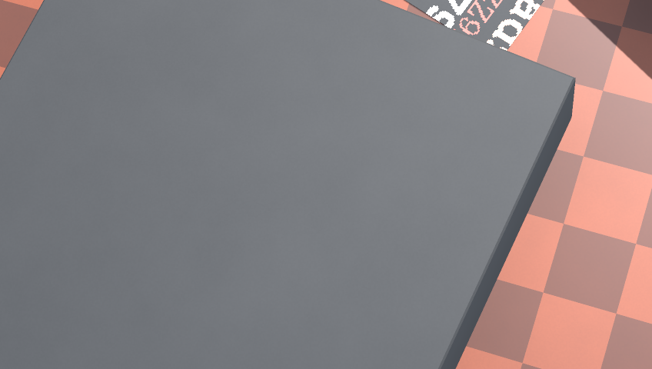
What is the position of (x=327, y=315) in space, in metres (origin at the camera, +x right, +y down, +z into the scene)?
(0.000, 0.048, 0.554)

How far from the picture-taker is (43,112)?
591 mm

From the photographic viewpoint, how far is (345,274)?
55.8 centimetres

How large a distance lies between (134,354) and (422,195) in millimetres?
121

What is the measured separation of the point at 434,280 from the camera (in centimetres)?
55.3

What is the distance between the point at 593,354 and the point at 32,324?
213mm

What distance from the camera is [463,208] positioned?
56.0cm

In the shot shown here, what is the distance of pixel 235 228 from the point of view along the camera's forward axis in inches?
22.35

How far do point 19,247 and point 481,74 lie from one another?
0.186 metres

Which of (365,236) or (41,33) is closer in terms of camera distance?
(365,236)

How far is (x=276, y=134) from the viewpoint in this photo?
577mm

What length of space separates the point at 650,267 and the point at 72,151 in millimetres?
227

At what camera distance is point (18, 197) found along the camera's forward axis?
58.2cm

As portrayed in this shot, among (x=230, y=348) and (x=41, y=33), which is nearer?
(x=230, y=348)

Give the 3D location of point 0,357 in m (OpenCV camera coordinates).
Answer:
(-0.120, 0.064, 0.564)

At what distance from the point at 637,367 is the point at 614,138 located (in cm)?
9.2

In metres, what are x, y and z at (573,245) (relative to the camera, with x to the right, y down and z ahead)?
(0.097, 0.024, 0.598)

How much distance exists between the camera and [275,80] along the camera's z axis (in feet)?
1.913

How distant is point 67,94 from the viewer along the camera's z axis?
1.942ft

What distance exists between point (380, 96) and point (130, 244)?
109 mm
